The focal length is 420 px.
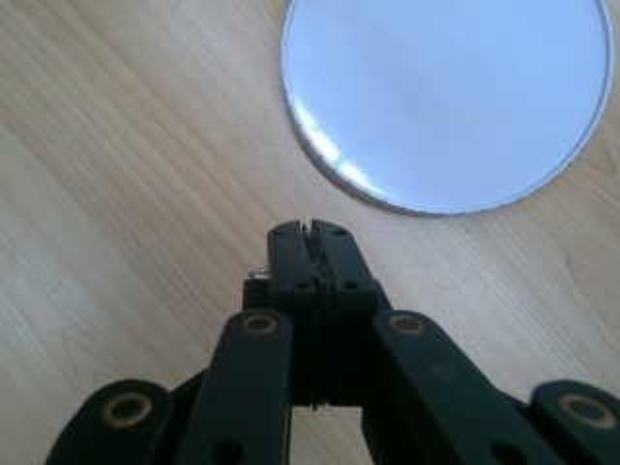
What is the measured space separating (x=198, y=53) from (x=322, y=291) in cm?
20.0

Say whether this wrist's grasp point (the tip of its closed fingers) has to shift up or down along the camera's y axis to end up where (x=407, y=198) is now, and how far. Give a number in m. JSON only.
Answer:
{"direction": "up", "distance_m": 0.024}

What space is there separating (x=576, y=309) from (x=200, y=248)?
0.203 meters

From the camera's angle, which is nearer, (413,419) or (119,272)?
(413,419)

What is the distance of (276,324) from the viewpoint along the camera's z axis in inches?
2.87

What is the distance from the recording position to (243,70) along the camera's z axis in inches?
9.25

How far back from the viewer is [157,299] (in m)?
0.228

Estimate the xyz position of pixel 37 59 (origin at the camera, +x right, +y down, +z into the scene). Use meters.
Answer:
(-0.160, -0.102, 0.232)

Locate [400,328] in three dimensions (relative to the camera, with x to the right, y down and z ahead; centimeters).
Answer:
(1.5, 1.6, 7.3)

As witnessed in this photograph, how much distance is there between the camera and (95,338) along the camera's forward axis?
0.225 metres

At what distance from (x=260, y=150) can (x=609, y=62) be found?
0.185 meters

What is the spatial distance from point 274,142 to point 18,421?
213 millimetres

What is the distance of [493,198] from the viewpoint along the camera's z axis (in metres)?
0.223

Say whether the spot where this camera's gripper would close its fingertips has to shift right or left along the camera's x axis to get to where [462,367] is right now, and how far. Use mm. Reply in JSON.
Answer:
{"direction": "right", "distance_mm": 23}

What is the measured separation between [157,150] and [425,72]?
15.1 cm

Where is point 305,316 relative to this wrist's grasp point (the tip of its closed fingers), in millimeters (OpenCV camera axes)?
(1, 10, -32)

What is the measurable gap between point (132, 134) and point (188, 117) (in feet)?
0.111

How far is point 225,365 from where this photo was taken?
0.061 meters

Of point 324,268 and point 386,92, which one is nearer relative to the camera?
point 324,268

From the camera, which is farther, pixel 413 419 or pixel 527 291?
pixel 527 291

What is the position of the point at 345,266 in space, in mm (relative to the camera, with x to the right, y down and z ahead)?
(7, 7, 90)

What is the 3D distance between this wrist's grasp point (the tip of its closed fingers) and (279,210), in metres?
0.122

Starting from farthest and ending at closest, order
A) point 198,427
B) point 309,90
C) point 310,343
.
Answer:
point 309,90 > point 310,343 > point 198,427

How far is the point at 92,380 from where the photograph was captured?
0.224 metres

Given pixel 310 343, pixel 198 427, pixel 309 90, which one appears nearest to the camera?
pixel 198 427

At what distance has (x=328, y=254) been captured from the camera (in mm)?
95

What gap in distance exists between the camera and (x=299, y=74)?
22.3 centimetres
